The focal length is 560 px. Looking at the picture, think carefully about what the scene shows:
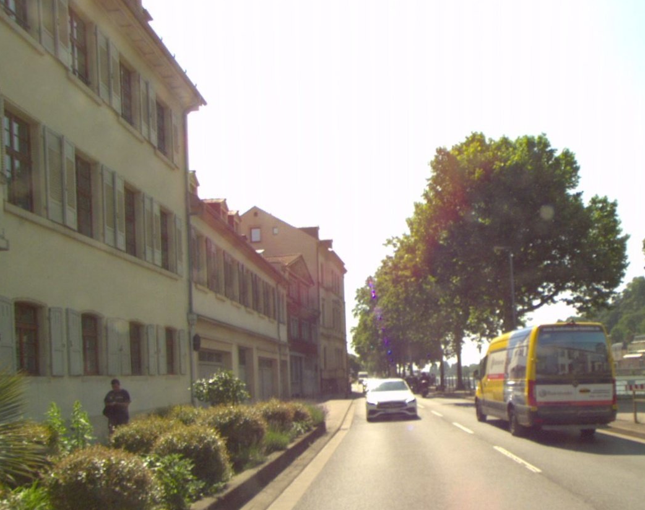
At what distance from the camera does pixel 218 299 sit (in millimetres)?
23166

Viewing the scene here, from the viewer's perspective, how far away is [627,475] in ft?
25.3

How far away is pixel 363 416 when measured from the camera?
22.0 metres

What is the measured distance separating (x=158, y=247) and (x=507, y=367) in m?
10.8

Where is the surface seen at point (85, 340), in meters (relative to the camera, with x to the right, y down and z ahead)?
(-5.49, 2.10, 14.10)

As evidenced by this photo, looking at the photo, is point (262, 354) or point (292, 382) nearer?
point (262, 354)

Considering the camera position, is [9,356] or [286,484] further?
[9,356]

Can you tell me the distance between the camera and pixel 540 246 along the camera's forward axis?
29.4 m

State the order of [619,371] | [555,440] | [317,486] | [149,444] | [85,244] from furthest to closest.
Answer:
1. [85,244]
2. [555,440]
3. [619,371]
4. [317,486]
5. [149,444]

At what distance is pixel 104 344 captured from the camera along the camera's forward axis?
14.5m

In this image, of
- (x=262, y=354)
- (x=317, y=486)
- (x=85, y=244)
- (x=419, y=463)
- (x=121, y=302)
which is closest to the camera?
(x=317, y=486)

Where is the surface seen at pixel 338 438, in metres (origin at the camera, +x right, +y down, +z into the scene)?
(0.48, 4.94, 14.74)

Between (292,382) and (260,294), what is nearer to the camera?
(260,294)

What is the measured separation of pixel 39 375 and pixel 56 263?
246 cm

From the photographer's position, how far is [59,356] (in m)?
12.6

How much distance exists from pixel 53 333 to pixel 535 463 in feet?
33.2

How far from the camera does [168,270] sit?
19194 millimetres

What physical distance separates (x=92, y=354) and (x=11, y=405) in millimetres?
10476

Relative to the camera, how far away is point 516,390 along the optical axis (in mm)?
12223

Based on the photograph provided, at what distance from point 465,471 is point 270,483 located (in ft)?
10.4

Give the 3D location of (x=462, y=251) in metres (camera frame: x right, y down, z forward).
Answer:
(7.32, -0.16, 29.12)

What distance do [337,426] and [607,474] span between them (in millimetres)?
11088

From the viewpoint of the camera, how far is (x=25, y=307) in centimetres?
1199
